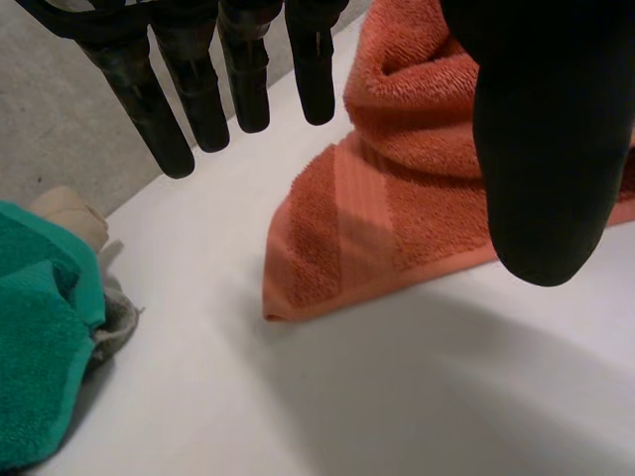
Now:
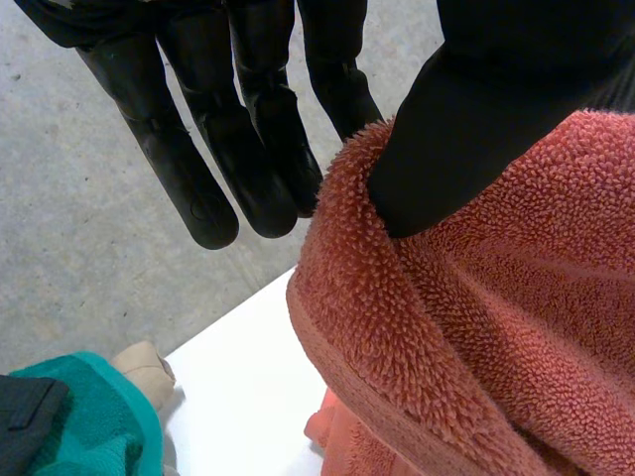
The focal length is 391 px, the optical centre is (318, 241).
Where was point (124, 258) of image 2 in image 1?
[21, 112]
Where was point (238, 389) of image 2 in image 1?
[180, 225]
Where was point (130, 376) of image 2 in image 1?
[52, 219]
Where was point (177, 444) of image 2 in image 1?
[120, 280]
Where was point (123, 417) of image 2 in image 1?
[50, 253]
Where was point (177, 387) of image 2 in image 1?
[113, 240]
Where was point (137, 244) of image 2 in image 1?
[34, 95]
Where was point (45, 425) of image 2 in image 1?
out of view
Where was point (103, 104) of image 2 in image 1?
out of view
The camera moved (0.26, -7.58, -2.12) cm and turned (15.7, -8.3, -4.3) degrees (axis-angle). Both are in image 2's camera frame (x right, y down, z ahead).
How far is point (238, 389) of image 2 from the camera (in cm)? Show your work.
Same point in image 1: (180, 225)
Lens distortion: small
With the camera's turn undone = (180, 225) rotated by (-15.7, 8.3, 4.3) degrees = (236, 324)
Disparity in y = 324 - 389 = -65 px
Pixels from centre = 324 - 241 = 83 px
Depth = (focal length × move down - pixels from centre × move ahead) / disparity = (391 × (-7.58) - 83 × (-2.12)) / (-65) = (-2963.78 - (-175.96)) / (-65) = -2787.82 / (-65) = 42.9 cm
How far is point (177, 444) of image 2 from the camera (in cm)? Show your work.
Same point in image 1: (120, 280)
Lens distortion: small
With the camera's turn undone = (120, 280) rotated by (-15.7, 8.3, 4.3) degrees = (171, 375)
Disparity in y = 375 - 444 = -69 px
Pixels from centre = 375 - 241 = 134 px
Depth = (focal length × move down - pixels from centre × move ahead) / disparity = (391 × (-7.58) - 134 × (-2.12)) / (-69) = (-2963.78 - (-284.08)) / (-69) = -2679.7 / (-69) = 38.8 cm
